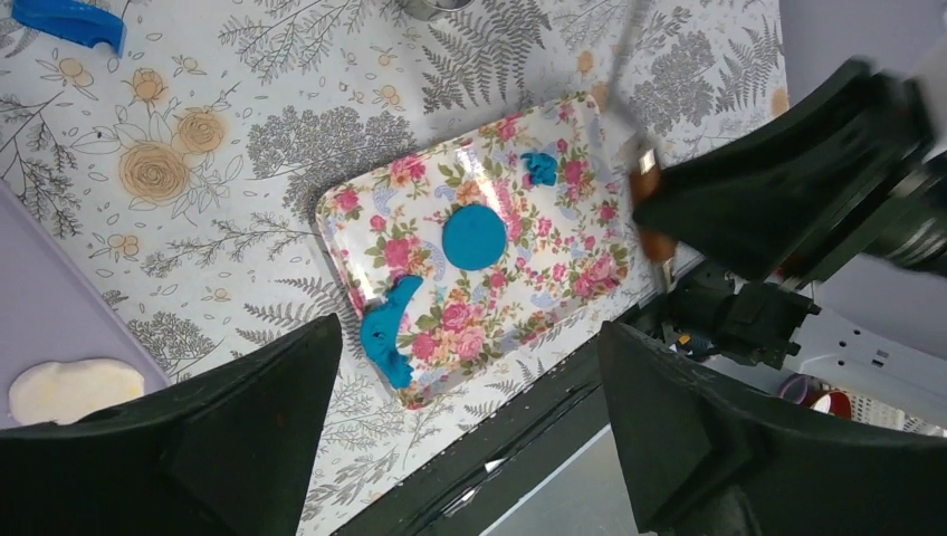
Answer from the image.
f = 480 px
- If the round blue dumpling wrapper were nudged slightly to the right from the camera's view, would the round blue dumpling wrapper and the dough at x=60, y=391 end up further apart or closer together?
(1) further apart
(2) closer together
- 1
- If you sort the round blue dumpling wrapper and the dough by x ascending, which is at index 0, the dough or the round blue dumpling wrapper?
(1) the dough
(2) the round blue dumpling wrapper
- 1
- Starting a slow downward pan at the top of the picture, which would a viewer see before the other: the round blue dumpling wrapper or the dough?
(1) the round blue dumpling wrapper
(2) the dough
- 1
